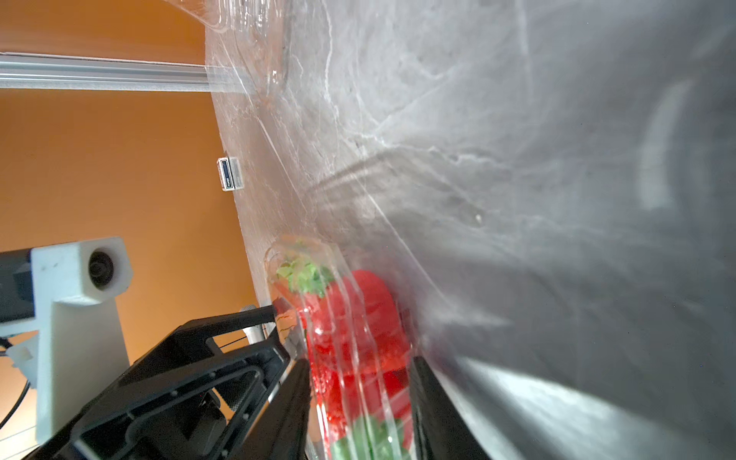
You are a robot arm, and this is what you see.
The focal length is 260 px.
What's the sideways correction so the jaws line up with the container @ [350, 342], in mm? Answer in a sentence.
Lining my fingers up with the container @ [350, 342] takes a sideways move of 5 mm left.
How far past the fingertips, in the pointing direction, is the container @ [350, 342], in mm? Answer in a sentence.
Measured along the approach axis, the fingertips are short of the container @ [350, 342] by 12 mm.
